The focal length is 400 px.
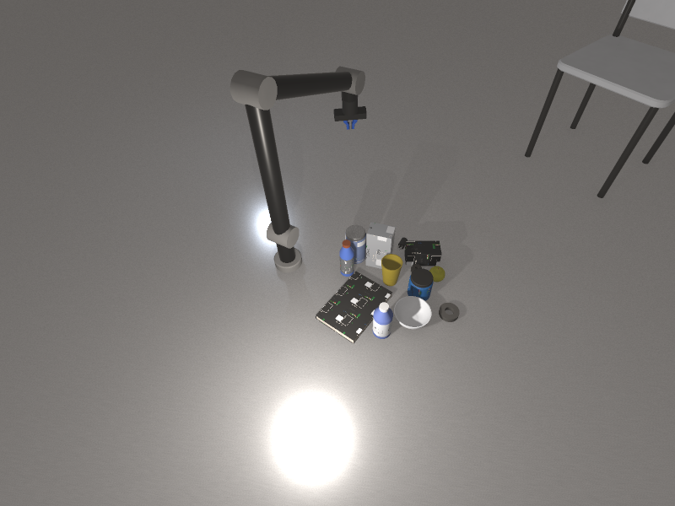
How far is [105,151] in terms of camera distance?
7.017 feet

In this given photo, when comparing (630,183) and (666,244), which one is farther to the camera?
(630,183)

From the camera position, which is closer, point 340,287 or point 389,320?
point 389,320

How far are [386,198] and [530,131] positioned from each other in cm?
92.5

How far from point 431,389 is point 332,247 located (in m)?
0.672

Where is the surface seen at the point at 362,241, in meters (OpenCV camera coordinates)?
(0.092, -0.042, 1.493)

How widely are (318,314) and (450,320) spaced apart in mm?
460

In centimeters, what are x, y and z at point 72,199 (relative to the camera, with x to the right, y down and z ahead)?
(-124.8, -25.2, 189.8)

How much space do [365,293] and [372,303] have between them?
49 mm

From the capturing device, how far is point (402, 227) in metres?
1.707

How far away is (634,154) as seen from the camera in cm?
196.5

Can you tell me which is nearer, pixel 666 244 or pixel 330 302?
pixel 330 302

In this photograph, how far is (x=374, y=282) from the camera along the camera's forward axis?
4.915 ft

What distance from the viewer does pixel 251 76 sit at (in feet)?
3.351

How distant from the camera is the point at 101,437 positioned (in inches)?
47.21

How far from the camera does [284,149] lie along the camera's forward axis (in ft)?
6.865

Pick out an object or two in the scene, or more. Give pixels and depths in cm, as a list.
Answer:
- box (379, 243): 145.9 cm
- bowl (413, 312): 143.3 cm
- bottle (347, 259): 147.0 cm

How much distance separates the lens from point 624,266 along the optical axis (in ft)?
5.039
